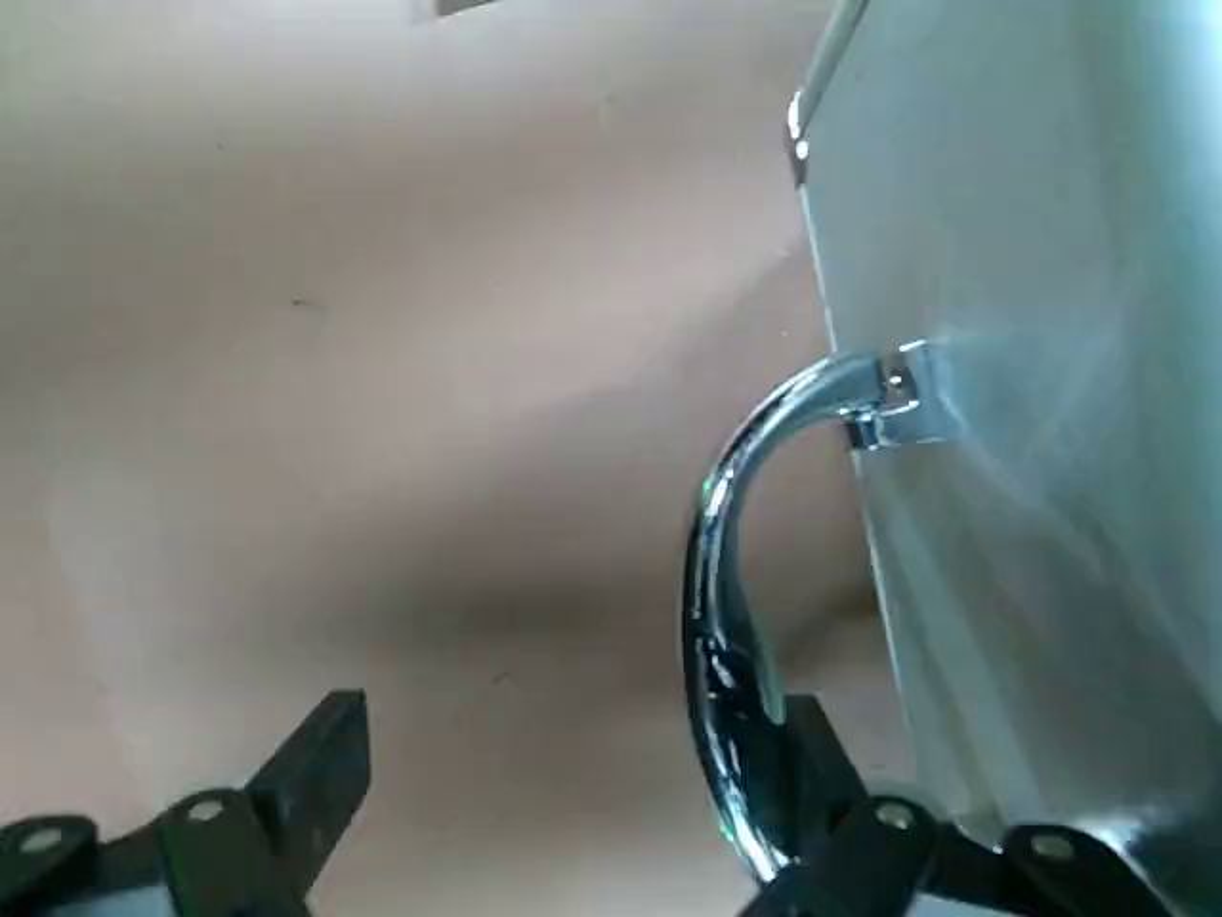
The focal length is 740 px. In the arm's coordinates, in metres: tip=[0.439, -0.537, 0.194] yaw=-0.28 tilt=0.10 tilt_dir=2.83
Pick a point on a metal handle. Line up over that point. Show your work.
Metal handle: at (736, 702)
Going straight down, the gripper lands at: (644, 526)
Offset right in the picture ≈ 0.033 m
Offset up in the picture ≈ 0.004 m
Picture right, in the arm's axes = (cos(yaw), sin(yaw)) = (cos(-0.28), sin(-0.28)) = (0.961, -0.276)
Picture up, in the arm's axes = (-sin(yaw), cos(yaw)) = (0.276, 0.961)
Move = offset right × picture right + offset up × picture up = 0.033 × (0.961, -0.276) + 0.004 × (0.276, 0.961) = (0.033, -0.005) m
Target = tip + move = (0.439, -0.537) + (0.033, -0.005) = (0.472, -0.542) m
Length of the move = √(0.033² + (-0.005)²) = 0.033 m
Lined up already (within 0.02 m)? 0.033 ≥ 0.02, so no
